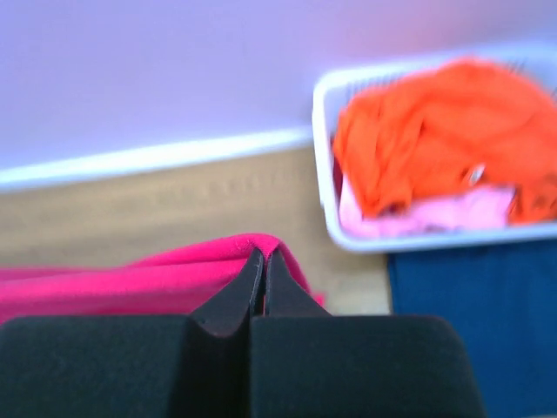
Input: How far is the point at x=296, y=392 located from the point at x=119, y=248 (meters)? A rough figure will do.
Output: It's about 0.58 m.
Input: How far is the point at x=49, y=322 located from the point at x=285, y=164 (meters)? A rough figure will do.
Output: It's about 0.54 m.
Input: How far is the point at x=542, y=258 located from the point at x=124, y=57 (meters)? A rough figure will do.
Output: It's about 0.59 m.
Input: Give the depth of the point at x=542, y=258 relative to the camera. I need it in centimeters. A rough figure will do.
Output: Approximately 42 cm.
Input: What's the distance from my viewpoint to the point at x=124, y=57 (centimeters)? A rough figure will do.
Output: I'd estimate 44 cm.
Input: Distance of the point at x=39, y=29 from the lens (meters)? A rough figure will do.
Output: It's about 0.39 m away.
